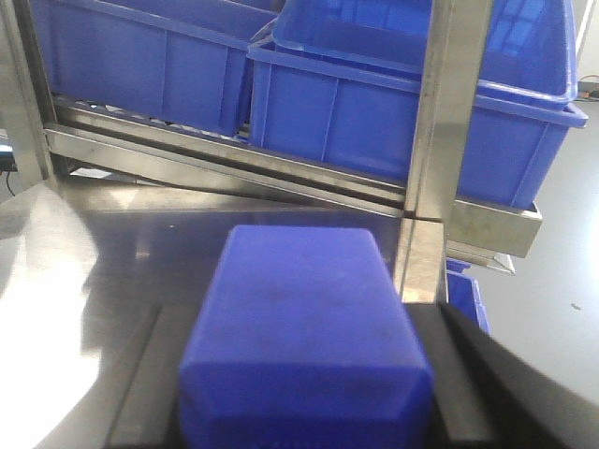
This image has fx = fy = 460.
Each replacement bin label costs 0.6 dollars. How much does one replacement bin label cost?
0.6 dollars
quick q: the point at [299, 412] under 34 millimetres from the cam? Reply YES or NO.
NO.
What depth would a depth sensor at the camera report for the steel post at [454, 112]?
~568 millimetres.
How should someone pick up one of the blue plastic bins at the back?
Grip it firmly by the rim on opposite sides and keep it level as you lift.
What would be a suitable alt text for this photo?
Blue plastic bins sit behind a metal frame, with a blurry blue object close to the camera.
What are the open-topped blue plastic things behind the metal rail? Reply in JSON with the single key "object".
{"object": "storage bins"}
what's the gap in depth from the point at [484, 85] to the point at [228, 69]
~143 millimetres.
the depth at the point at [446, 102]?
~565 millimetres.
